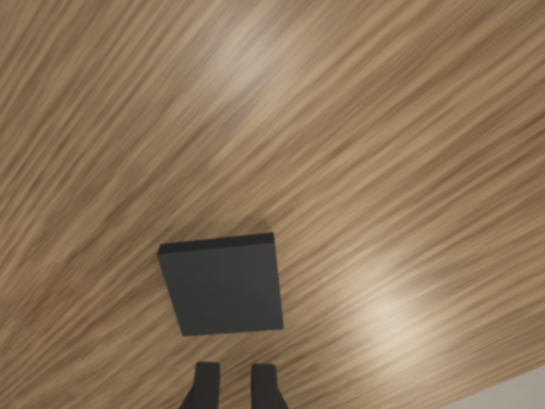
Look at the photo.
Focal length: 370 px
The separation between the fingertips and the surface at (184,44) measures 4.6 inches.
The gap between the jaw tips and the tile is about 3.3 inches.
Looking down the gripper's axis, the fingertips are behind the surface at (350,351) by 3.4 inches.
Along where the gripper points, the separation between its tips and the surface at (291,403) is 3.4 inches.
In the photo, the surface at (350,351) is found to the right of the gripper.
